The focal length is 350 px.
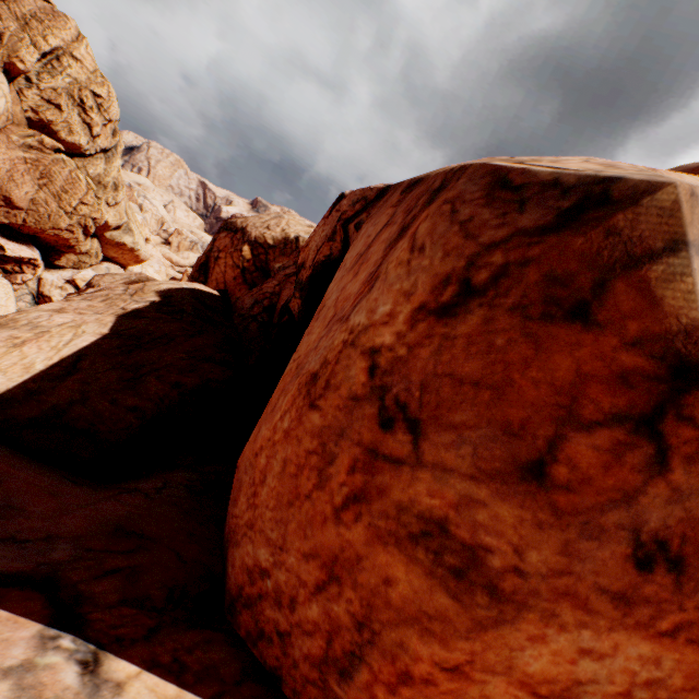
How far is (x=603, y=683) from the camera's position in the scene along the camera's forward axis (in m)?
3.07

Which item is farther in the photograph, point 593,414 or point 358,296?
point 358,296

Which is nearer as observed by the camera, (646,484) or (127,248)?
(646,484)

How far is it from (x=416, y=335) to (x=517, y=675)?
3.24 metres

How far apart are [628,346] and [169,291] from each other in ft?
57.3

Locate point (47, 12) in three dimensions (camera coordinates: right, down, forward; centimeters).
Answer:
(-3143, -3507, 3638)

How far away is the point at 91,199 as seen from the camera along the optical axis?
134ft

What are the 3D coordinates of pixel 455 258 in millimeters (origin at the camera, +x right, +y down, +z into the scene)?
(1035, -887, 3398)

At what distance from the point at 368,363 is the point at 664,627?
3357 millimetres

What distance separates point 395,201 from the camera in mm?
7031

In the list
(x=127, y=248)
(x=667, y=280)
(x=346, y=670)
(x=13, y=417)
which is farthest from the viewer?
(x=127, y=248)

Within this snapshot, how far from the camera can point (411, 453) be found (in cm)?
344

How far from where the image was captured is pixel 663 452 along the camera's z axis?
2.53 meters

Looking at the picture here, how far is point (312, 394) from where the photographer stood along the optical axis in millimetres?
4668

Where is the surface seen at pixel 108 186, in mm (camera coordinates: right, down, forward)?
(-30319, -20556, 44000)

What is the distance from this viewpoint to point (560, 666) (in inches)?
122

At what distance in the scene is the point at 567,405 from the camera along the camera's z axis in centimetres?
271

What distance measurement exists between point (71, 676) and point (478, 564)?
13.1 feet

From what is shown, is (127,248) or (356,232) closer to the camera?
(356,232)

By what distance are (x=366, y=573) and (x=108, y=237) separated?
57.0 metres

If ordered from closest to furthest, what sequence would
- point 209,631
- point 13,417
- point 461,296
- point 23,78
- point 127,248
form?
point 461,296, point 209,631, point 13,417, point 23,78, point 127,248

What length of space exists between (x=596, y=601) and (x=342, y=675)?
8.98ft

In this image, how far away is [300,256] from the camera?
14289 mm
